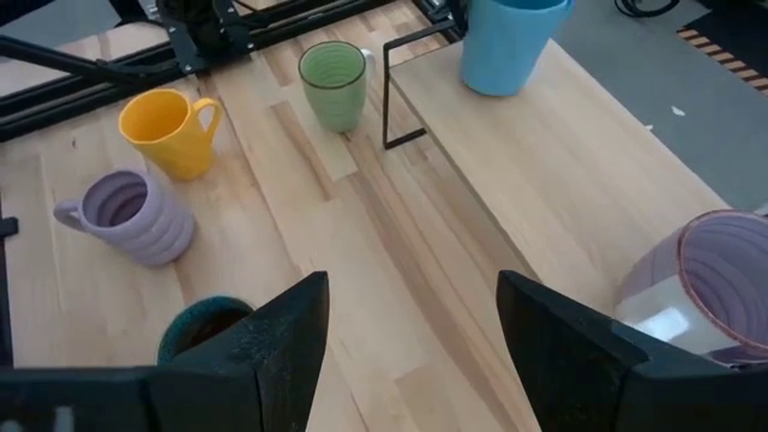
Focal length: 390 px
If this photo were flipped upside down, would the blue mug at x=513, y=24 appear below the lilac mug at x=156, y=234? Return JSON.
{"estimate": "yes"}
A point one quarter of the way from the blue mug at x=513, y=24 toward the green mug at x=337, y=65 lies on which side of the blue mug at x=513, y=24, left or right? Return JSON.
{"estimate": "left"}
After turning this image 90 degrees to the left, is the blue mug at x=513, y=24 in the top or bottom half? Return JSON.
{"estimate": "top"}
